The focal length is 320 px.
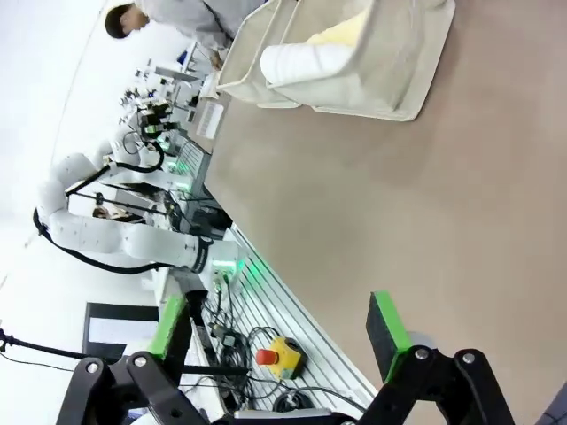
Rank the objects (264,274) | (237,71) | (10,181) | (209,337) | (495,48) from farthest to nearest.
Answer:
(10,181) > (209,337) > (264,274) > (237,71) > (495,48)

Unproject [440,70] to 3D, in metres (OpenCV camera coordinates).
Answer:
(0.207, -0.196, 0.359)

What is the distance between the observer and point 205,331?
116.0 centimetres

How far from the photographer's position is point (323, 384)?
1.988 feet

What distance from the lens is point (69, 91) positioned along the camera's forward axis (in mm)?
3988

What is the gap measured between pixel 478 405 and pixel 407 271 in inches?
11.70

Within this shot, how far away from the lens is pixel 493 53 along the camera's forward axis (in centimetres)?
29.0

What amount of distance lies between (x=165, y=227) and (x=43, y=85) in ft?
12.493

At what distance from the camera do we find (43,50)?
3.525 m

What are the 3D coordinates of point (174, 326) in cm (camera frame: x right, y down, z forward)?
(-4.1, 4.1, 11.2)

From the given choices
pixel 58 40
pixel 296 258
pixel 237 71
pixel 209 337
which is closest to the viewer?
pixel 296 258

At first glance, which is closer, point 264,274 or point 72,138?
point 264,274

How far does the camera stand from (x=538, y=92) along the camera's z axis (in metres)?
0.238

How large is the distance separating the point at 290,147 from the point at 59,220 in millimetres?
710

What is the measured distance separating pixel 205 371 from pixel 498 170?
0.757m

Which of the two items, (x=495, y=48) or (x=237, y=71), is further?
(x=237, y=71)

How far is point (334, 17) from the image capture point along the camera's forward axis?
0.548 meters

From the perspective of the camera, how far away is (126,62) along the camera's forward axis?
13.745 ft

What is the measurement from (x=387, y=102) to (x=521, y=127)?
0.169 metres

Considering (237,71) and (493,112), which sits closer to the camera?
(493,112)

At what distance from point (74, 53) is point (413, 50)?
540.4 centimetres

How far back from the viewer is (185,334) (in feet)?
0.398

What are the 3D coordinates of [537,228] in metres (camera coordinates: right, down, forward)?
(0.231, 0.009, 0.229)
